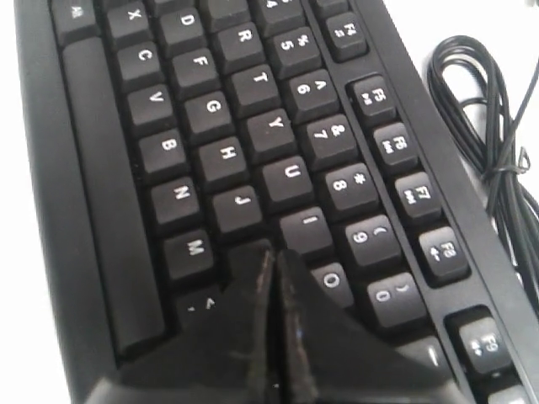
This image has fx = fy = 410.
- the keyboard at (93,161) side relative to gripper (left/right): left
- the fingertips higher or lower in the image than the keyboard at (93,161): lower
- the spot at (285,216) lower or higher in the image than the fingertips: higher
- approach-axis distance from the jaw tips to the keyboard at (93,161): 0.040 m
